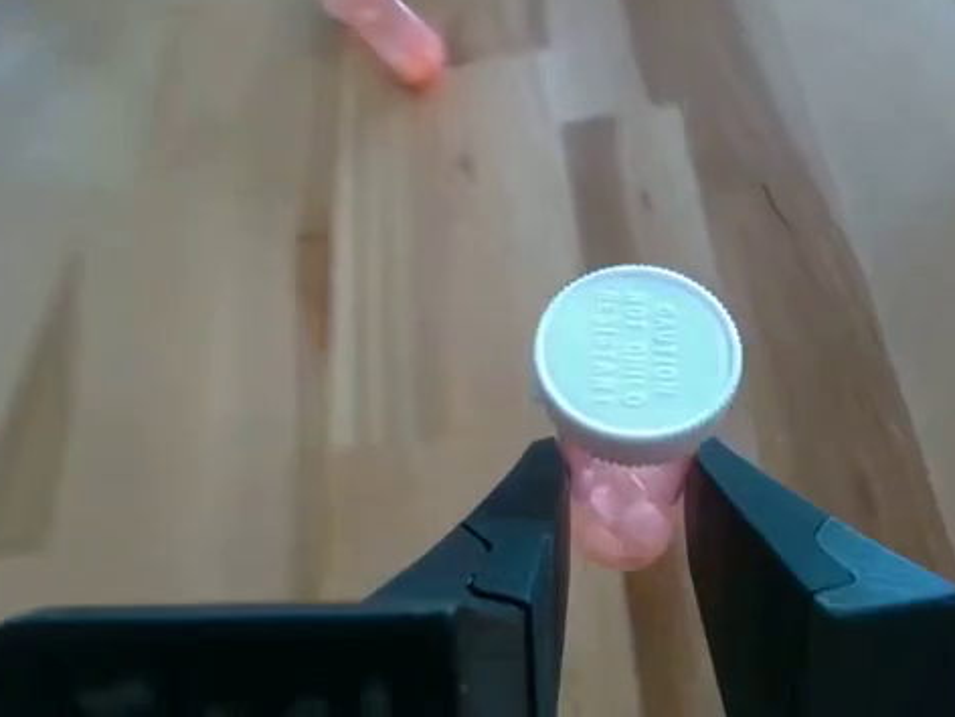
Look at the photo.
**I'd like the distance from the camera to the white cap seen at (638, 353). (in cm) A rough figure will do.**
8 centimetres

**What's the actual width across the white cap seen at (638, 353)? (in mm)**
25 millimetres

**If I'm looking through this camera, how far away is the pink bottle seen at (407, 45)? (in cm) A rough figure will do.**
26 centimetres

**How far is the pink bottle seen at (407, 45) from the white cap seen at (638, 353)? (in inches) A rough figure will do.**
9 inches

